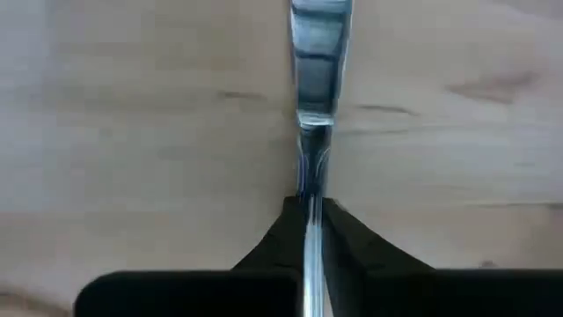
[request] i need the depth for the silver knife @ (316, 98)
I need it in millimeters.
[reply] Approximately 107 millimeters.
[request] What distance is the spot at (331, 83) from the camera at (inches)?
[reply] Approximately 4.2 inches.
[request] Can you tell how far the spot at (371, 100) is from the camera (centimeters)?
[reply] Approximately 11.4 centimeters.
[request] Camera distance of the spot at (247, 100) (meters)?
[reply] Approximately 0.101 meters.
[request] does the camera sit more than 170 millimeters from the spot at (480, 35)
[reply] No.
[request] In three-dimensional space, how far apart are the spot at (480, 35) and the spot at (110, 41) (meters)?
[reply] Approximately 0.137 meters.
